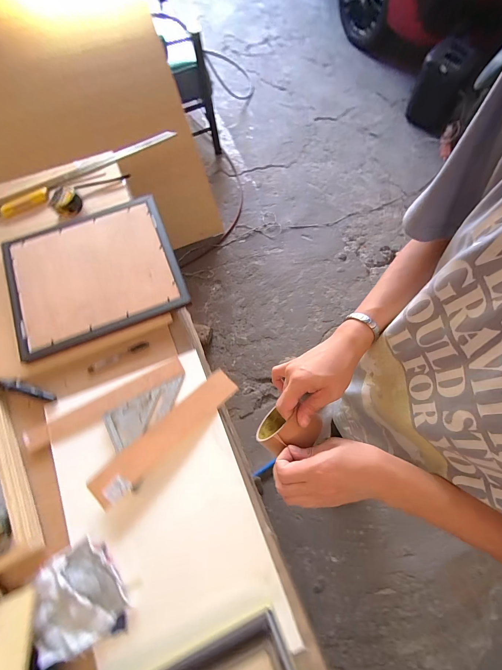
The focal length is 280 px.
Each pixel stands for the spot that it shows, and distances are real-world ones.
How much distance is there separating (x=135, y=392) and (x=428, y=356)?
1.887 feet

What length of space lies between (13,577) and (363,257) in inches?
72.44

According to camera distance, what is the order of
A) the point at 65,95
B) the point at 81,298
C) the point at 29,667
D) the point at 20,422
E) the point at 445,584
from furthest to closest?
the point at 65,95 → the point at 445,584 → the point at 81,298 → the point at 20,422 → the point at 29,667

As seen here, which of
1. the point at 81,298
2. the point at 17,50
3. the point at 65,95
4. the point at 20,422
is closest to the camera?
the point at 20,422

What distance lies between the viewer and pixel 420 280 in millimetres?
361

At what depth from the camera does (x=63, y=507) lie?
1.834 feet

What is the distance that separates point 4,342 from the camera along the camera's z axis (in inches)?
28.15

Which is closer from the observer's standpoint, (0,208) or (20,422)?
(20,422)

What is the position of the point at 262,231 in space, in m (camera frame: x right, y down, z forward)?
(0.089, -0.597, 1.786)

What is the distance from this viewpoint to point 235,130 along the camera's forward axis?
212.4 cm

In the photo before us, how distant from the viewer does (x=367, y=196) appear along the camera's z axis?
1853 mm

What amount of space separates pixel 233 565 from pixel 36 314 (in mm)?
705

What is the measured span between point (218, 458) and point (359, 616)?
1.10m

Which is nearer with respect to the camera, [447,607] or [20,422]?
[20,422]

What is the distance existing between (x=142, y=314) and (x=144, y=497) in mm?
402

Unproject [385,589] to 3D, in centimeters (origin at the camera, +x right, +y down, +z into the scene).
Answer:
(56.6, 107.3, 100.8)

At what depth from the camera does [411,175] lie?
1.85 metres

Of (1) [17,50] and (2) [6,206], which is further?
(1) [17,50]

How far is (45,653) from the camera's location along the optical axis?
46.0cm

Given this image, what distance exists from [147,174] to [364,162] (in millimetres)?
1363

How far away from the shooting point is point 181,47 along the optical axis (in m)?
1.61

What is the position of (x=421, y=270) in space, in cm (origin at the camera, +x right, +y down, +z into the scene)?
(22.5, -8.1, 36.0)

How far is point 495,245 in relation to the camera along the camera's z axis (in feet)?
0.67
